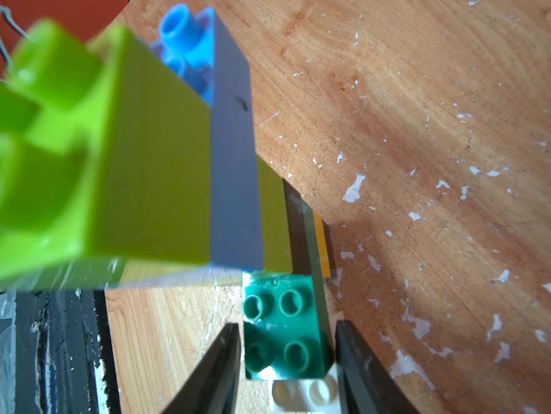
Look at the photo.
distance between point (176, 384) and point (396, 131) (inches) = 8.7
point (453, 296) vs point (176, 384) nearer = point (453, 296)
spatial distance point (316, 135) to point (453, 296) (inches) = 4.9
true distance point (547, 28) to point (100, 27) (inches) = 22.7
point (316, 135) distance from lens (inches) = 6.8
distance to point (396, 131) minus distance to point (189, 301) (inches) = -1.4
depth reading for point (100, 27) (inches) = 16.2
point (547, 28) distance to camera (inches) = 4.9
